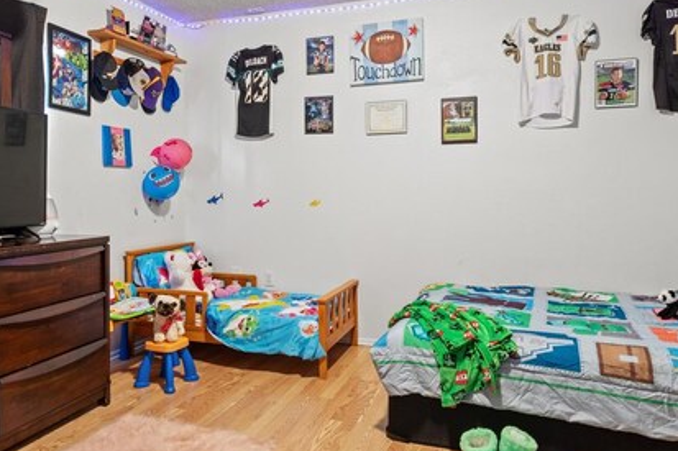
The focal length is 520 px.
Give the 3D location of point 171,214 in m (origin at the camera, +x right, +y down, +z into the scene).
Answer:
(-1.42, -0.10, 4.32)

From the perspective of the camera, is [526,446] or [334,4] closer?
[526,446]

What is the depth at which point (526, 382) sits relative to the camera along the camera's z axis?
2322 millimetres

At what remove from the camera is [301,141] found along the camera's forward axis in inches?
167

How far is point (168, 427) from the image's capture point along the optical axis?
259 cm

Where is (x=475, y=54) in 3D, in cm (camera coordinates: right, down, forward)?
(98, -124, 382)

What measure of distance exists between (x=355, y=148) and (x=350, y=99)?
39cm

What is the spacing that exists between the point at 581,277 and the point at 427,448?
6.21ft

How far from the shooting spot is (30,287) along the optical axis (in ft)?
7.65

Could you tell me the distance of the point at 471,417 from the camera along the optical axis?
2426mm

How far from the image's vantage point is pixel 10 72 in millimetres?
2787

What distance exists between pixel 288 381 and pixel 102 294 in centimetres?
126

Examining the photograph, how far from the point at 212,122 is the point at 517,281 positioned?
2790mm

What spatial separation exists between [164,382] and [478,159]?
264cm

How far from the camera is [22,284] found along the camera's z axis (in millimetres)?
2289

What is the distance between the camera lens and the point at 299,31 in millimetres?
4202

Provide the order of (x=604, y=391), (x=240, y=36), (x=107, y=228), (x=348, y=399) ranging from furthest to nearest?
1. (x=240, y=36)
2. (x=107, y=228)
3. (x=348, y=399)
4. (x=604, y=391)

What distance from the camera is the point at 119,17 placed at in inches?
140

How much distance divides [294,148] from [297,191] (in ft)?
1.16

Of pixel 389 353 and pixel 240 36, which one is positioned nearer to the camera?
pixel 389 353

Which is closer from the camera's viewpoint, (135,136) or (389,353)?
(389,353)

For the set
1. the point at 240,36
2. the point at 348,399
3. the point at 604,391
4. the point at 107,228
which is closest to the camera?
the point at 604,391

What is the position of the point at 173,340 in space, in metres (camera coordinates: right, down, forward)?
(-1.04, 0.72, 3.20)
